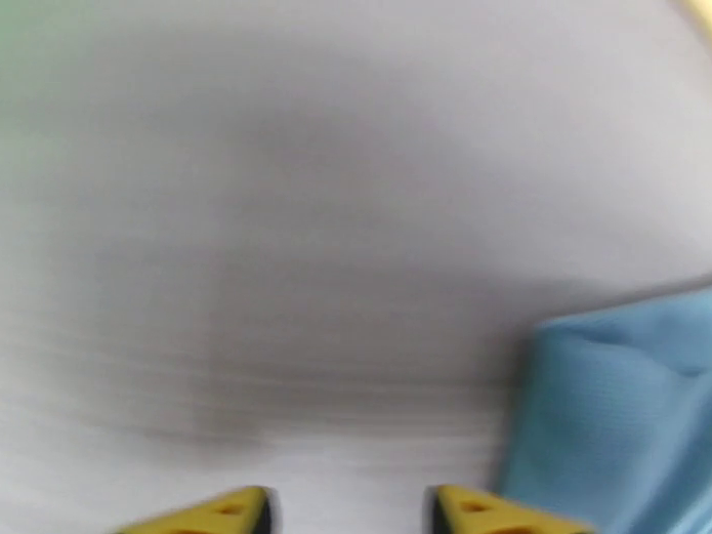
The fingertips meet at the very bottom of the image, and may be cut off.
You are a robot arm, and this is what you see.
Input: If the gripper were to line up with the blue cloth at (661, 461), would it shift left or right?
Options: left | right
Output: right
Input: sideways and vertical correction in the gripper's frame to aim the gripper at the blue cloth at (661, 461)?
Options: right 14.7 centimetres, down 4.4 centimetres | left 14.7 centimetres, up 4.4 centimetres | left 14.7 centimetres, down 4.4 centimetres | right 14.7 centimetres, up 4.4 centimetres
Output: right 14.7 centimetres, down 4.4 centimetres
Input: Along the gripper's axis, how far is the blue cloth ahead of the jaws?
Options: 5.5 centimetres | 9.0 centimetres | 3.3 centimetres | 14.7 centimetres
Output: 3.3 centimetres
